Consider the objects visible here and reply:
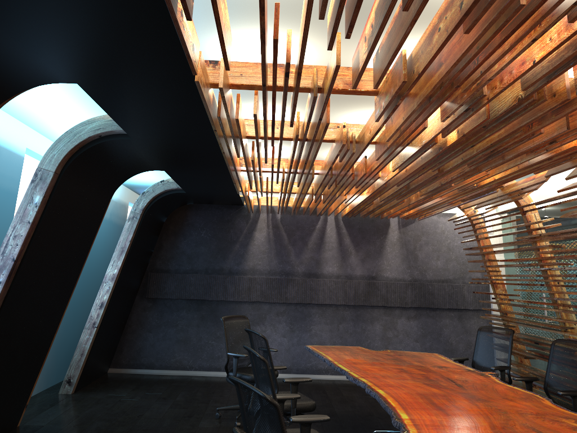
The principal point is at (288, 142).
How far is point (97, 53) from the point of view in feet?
9.88

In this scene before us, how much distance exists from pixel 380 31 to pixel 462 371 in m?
4.66

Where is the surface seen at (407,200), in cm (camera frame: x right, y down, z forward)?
(187, 91, 776)

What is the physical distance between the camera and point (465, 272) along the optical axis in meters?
9.47

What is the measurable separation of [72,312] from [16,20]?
702 centimetres

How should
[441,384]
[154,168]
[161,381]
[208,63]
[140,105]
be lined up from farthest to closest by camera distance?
[161,381] → [154,168] → [441,384] → [140,105] → [208,63]

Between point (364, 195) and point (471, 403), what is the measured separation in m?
3.55

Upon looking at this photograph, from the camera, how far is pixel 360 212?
8880mm

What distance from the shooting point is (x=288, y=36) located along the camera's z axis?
109 inches

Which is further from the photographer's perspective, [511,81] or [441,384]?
[441,384]

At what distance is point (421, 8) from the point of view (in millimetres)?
2152

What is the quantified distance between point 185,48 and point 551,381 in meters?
5.18

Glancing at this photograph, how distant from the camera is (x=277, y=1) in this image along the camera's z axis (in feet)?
11.0

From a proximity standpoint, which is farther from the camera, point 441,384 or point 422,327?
point 422,327

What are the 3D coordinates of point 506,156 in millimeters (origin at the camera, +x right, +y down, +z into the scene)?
(2054, 133, 4660)

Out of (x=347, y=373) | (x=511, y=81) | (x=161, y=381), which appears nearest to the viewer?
(x=511, y=81)

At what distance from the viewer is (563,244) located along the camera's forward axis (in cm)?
759

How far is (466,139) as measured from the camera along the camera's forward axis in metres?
4.10

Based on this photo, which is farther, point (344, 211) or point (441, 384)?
point (344, 211)

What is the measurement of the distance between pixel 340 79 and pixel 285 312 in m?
6.65

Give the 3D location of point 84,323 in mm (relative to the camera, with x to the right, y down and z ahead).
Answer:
(-3665, 3265, 8891)

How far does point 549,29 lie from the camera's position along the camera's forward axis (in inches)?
89.8

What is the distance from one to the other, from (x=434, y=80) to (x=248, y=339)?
507cm
